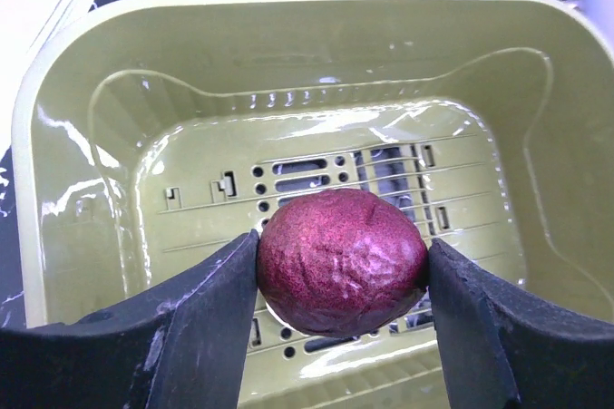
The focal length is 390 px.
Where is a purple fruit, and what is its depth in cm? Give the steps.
Position in the image: (343, 252)
Edges: (342, 189), (342, 336)
Size in the image = 336 - 189 = 147 px
True size: about 5.0 cm
Depth = focal length * true size / size in the image = 390 * 5.0 / 147 = 13.3 cm
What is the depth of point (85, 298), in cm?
21.1
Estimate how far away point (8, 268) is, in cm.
30.6
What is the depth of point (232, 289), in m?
0.11
